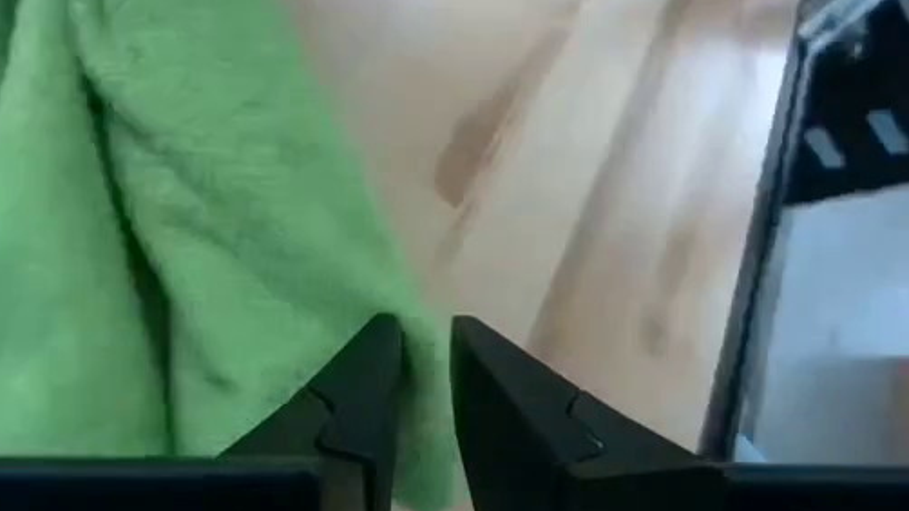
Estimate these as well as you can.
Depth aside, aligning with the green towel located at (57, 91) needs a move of 79mm left and 43mm up.
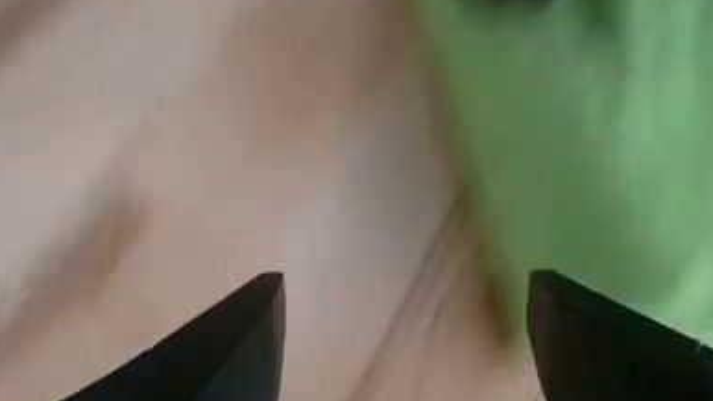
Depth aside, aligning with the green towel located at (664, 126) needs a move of 99mm right and 6mm up.
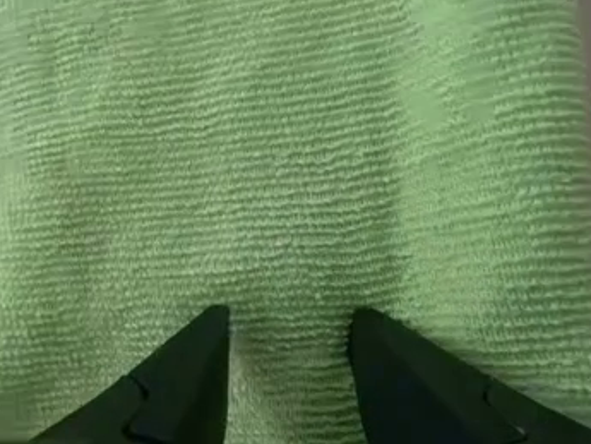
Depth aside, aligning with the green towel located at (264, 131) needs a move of 8mm left and 39mm up.
